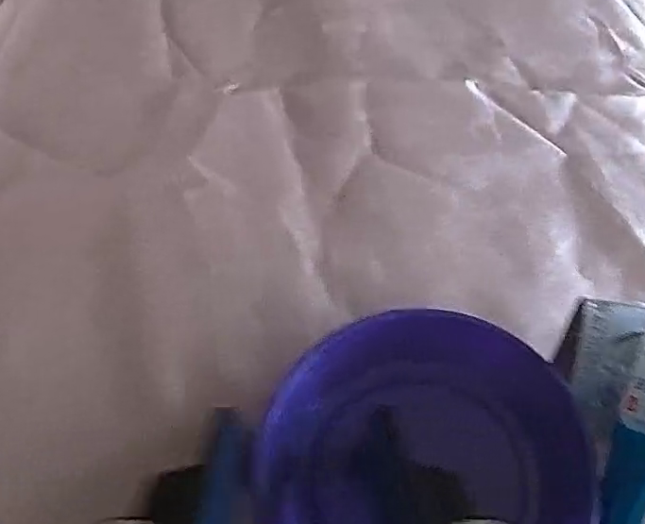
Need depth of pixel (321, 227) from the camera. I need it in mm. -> About 160 mm.
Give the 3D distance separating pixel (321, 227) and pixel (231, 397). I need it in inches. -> About 2.2 in.
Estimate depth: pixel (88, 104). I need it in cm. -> About 17.7 cm.
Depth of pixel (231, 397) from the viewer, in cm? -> About 12.9 cm.
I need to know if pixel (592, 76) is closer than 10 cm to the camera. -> No.
